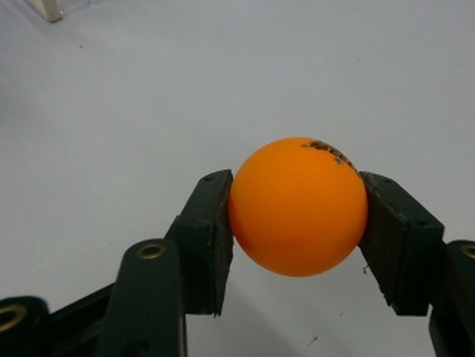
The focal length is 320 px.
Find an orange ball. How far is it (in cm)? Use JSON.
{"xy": [297, 197], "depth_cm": 6.7}
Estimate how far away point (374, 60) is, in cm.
26.0
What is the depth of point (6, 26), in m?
0.240
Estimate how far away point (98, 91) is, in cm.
21.8
